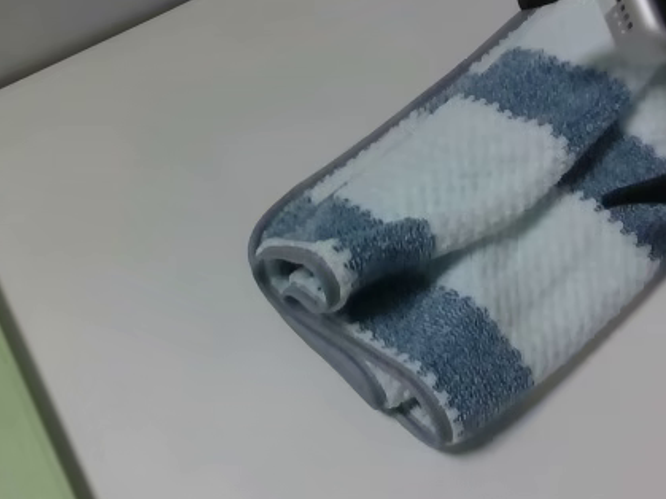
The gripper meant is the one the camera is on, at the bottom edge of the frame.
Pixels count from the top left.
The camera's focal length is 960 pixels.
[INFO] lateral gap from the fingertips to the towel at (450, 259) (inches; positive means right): 2
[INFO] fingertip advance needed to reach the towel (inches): 12
